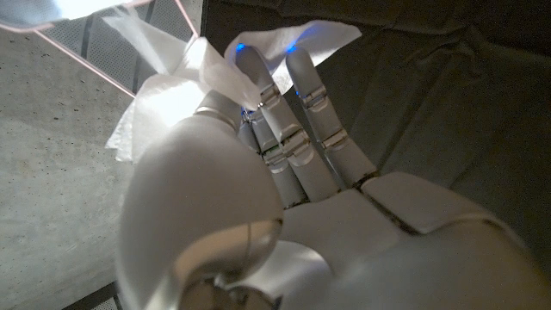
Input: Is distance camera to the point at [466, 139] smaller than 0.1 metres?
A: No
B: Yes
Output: A
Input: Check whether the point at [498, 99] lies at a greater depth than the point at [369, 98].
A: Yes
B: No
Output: B
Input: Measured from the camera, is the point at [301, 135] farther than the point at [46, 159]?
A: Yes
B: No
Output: B
